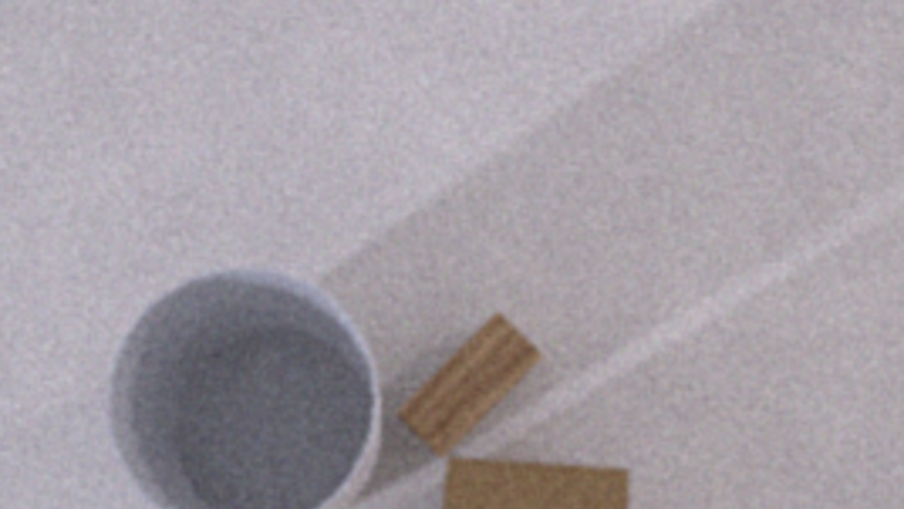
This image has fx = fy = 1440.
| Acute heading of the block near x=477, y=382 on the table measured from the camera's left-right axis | 45° |
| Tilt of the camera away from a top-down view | 12° |
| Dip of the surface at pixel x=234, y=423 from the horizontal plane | 0° |
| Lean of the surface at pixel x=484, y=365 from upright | 90° |
